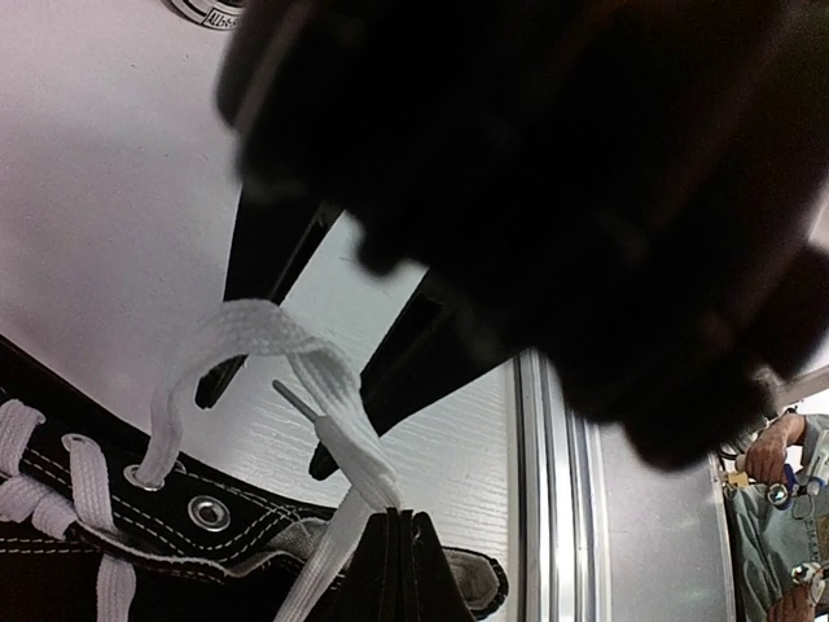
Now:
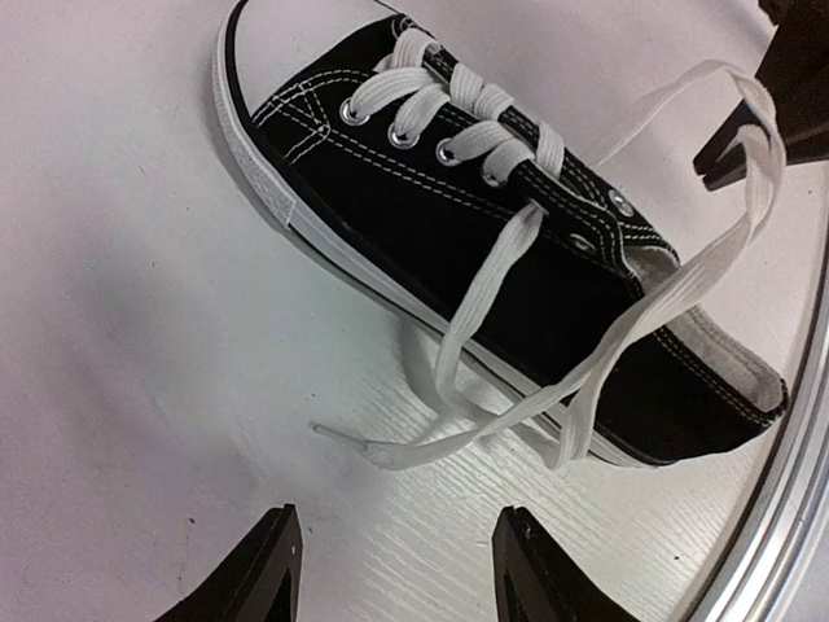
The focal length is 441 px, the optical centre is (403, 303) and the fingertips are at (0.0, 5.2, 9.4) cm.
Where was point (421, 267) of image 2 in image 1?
out of view
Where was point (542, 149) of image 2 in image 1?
[80, 505]
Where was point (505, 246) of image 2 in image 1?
[110, 600]
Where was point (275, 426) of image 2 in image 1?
out of view
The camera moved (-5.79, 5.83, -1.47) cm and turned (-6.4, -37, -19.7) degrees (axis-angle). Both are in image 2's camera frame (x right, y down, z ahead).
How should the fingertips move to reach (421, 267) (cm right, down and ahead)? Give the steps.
Same point in image 1: out of view, so can't triangulate
Estimated depth: about 13.5 cm
Right of the camera = (x - centre x) * depth / focal length = (421 - 403) * 13.5 / 441 = 0.6 cm
Down from the camera = (y - centre y) * depth / focal length = (267 - 303) * 13.5 / 441 = -1.1 cm
Offset = (right, down, depth) - fingertips = (0.6, -1.1, 13.5) - (0.0, 5.2, 9.4) = (0.6, -6.3, 4.1) cm
Would the fingertips close on that exact spot? no
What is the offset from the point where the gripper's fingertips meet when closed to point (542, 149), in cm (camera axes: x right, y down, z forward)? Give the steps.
Same point in image 1: (80, 505)
Lens distortion: too large to triangulate
Estimated depth: about 11.3 cm
Right of the camera: about 3.8 cm
Down from the camera: about -4.2 cm
Offset = (right, down, depth) - fingertips = (3.8, -4.2, 11.3) - (0.0, 5.2, 9.4) = (3.8, -9.4, 1.9) cm
Would the fingertips close on that exact spot? no
